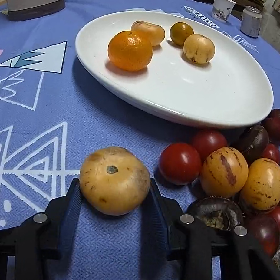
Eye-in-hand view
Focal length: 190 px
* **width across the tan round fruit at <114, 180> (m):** 0.04
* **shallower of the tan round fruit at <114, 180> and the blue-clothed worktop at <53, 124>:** tan round fruit
